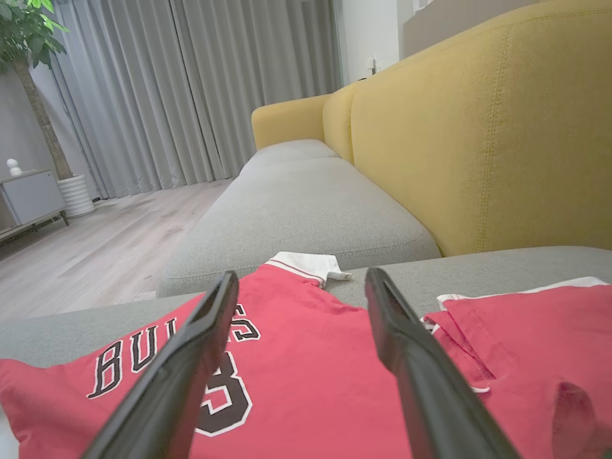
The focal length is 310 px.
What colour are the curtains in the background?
Grey
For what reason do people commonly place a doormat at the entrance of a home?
A doormat allows people to wipe dirt and moisture from their shoes before entering.
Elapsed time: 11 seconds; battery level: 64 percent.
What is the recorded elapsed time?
11 seconds
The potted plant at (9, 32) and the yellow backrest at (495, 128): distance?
3.40 m.
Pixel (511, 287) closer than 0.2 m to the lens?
No.
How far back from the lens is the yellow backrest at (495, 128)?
0.47 m.
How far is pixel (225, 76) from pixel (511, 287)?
3.53 m.
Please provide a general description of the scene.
The scene shows an indoor living area viewed from just above the seat of a long upholstered sofa. Clothing is spread across the seat in the foreground, beneath two dark gripper fingers. Behind the sofa are a light wooden floor and a curtained wall.
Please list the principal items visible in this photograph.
The photograph shows a sofa, a sports jersey, curtains, a potted plant, a cabinet and two gripper fingers.
